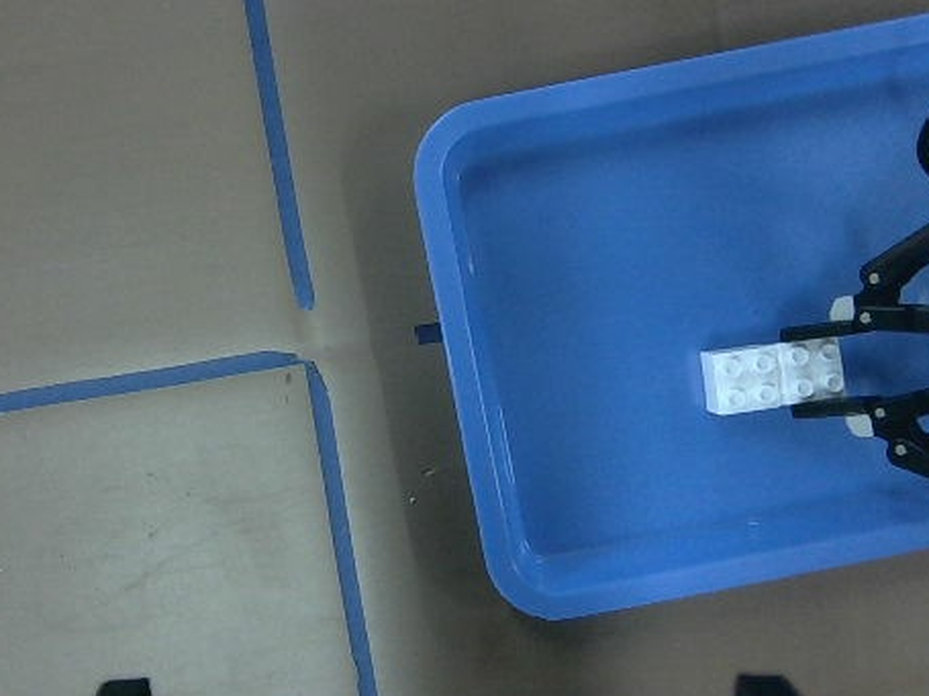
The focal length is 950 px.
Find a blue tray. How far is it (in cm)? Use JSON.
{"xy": [629, 221], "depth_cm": 50.5}
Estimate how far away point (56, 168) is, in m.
0.50
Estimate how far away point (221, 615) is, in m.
0.52
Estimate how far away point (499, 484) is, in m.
0.48
